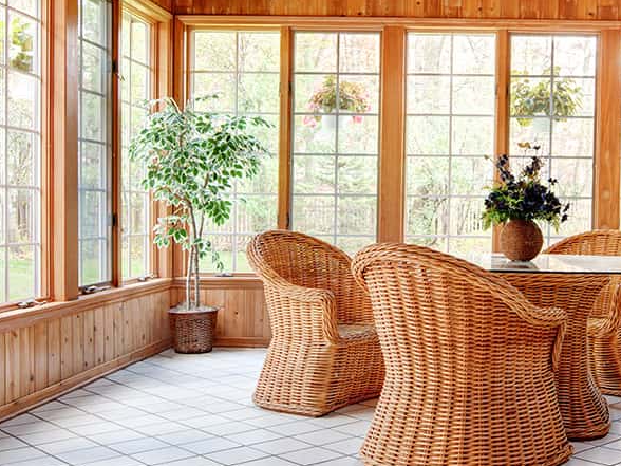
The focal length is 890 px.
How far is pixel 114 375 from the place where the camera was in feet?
17.7

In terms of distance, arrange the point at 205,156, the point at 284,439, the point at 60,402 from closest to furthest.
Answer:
the point at 284,439
the point at 60,402
the point at 205,156

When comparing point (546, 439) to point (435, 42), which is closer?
point (546, 439)

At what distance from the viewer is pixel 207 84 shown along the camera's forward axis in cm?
654

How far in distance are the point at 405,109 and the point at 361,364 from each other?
7.91 ft

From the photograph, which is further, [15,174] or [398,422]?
[15,174]

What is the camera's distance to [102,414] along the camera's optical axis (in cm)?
448

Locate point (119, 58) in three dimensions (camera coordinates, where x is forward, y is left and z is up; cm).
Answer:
(568, 120, 111)

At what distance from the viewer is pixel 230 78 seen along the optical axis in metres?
6.50

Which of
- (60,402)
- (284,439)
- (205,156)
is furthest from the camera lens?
(205,156)

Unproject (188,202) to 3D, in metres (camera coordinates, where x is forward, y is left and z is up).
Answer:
(5.82, 0.78, 0.20)

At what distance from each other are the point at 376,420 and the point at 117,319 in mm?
2484

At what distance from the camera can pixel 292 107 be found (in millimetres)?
6427

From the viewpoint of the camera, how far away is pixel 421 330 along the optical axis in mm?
3314

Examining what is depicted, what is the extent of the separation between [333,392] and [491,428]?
1251 millimetres

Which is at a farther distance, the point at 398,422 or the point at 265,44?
the point at 265,44

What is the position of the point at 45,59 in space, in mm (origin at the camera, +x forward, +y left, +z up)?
(4835, 1406, 930)

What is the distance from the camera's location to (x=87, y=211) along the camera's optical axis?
5.29 meters

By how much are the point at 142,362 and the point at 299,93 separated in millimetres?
2164

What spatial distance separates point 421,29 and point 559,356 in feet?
11.3

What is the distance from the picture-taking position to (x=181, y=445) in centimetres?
393

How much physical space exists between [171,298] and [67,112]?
200 cm

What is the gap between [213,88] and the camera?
6.52m
